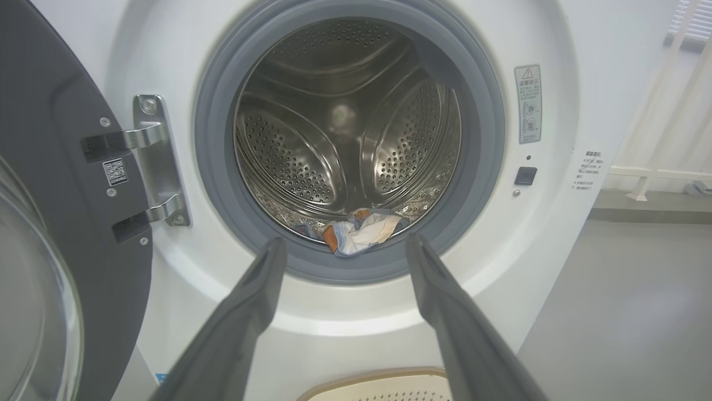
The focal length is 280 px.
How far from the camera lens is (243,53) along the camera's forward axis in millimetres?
252

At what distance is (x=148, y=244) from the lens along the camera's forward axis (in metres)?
0.263

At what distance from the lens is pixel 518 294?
38.8cm

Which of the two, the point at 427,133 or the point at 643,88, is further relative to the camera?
the point at 427,133

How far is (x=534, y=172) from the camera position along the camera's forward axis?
1.085 ft

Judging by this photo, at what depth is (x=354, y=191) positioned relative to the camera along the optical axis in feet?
2.316

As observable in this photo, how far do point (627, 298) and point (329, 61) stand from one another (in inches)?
43.63

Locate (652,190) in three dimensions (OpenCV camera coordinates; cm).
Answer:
(150.0, -5.4, 135.4)

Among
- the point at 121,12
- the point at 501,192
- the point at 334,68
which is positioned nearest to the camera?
the point at 121,12

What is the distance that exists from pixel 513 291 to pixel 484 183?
0.567ft

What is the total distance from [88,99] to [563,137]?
44.2cm

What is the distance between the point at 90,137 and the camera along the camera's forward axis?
8.04 inches

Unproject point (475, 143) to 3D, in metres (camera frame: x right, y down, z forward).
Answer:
(0.136, -0.065, 0.322)

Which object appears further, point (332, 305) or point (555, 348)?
point (555, 348)

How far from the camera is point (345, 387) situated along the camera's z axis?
0.409m

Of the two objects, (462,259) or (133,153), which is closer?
(133,153)

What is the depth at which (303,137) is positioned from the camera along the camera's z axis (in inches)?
25.43

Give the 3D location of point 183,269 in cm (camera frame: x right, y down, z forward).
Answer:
(-20.8, 8.3, 32.6)

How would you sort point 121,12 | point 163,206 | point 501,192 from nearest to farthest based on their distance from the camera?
1. point 121,12
2. point 163,206
3. point 501,192

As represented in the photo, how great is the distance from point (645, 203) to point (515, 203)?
1.576m

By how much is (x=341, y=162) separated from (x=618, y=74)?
49.7 centimetres

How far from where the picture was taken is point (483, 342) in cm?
6.0

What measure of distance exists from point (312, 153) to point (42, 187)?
510mm
